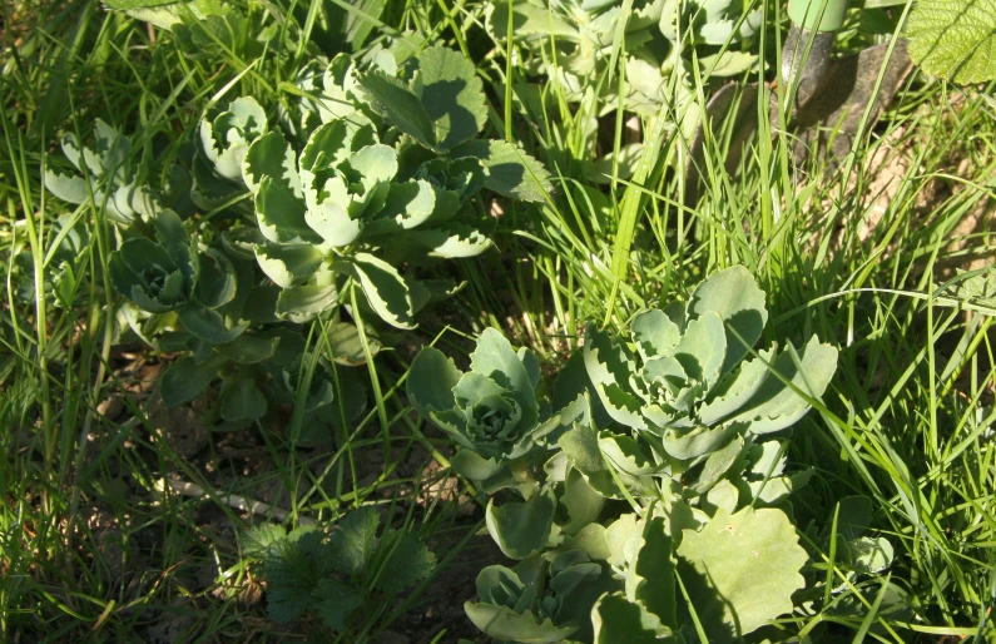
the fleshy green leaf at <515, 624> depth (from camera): 584 mm
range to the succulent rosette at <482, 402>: 629 mm
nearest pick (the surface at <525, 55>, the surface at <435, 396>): The surface at <435, 396>
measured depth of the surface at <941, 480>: 658 mm
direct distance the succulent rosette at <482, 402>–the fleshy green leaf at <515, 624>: 97 mm
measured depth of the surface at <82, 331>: 729 mm
